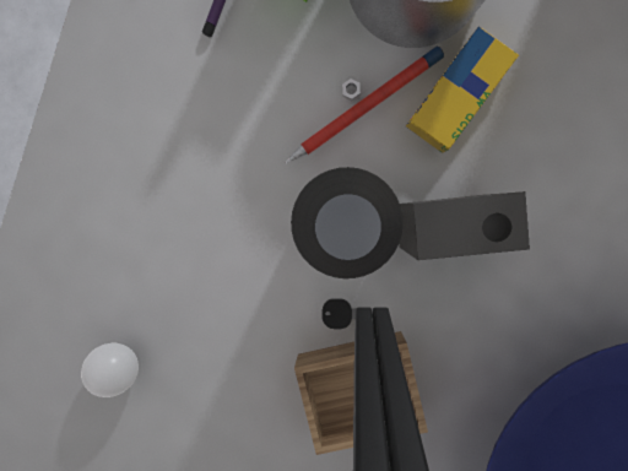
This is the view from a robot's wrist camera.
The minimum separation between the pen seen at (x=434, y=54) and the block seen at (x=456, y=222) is 3 in.
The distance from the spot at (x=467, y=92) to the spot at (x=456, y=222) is 4 in.
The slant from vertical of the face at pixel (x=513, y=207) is 90°.
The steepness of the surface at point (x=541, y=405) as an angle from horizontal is 40°.
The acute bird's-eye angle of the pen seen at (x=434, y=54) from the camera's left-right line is 35°.
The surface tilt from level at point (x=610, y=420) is 0°.
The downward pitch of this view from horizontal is 85°.
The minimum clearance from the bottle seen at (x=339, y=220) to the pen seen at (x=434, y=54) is 1 in.
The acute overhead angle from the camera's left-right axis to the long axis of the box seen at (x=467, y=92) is 54°.
